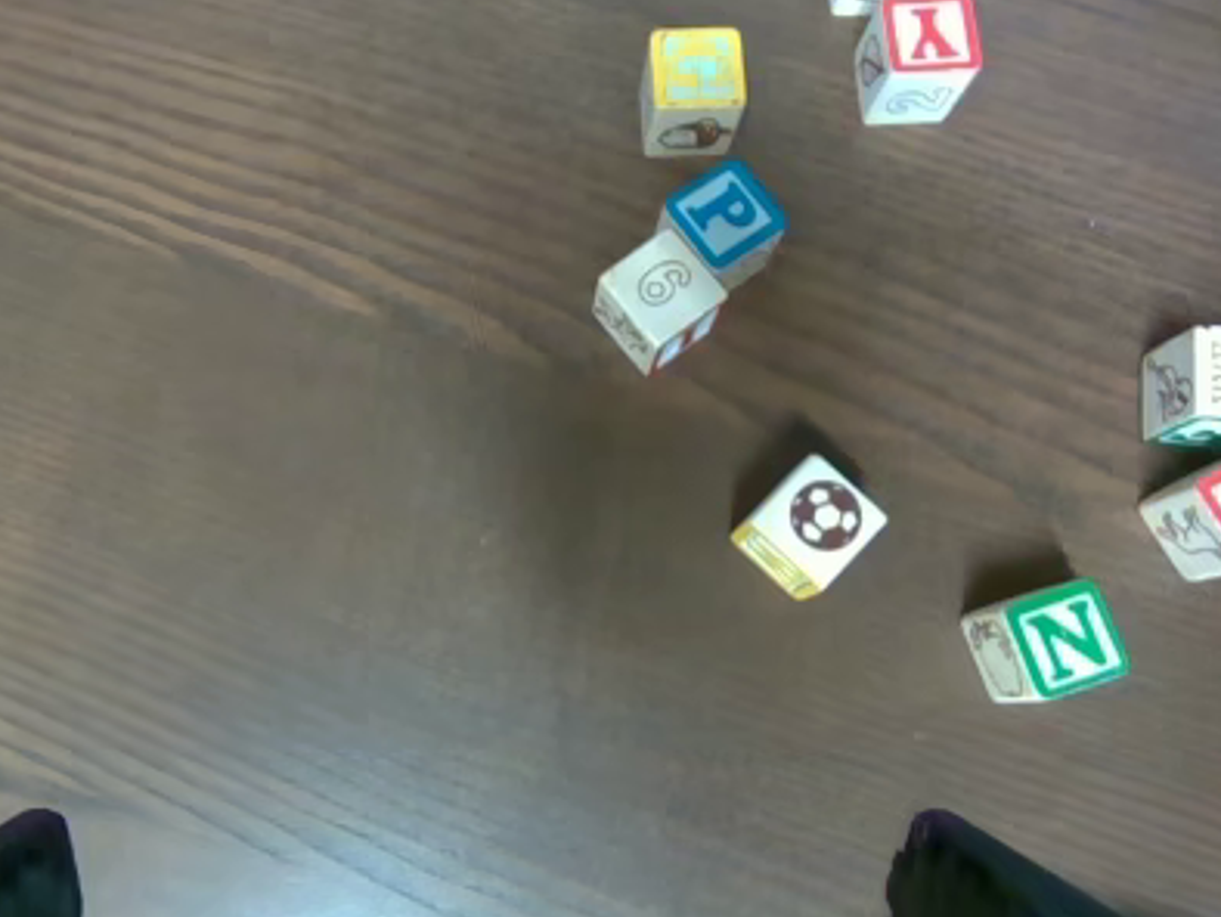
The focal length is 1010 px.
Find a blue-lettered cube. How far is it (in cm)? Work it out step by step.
Location: (726, 218)
Endpoints: (691, 184), (768, 261)
Size in the image = √((768 − 691)² + (261 − 184)²) = 109 px
True size ≈ 3.5 cm
Distance from the camera = focal length × true size / size in the image = 1010 × 3.5 / 109 = 32.4 cm
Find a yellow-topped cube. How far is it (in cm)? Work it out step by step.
Location: (692, 85)
Endpoints: (694, 29), (694, 153)
Size in the image = 153 − 29 = 124 px
True size ≈ 4.0 cm
Distance from the camera = focal length × true size / size in the image = 1010 × 4.0 / 124 = 32.6 cm
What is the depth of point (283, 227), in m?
0.362
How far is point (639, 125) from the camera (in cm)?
36.5
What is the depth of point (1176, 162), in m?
0.354
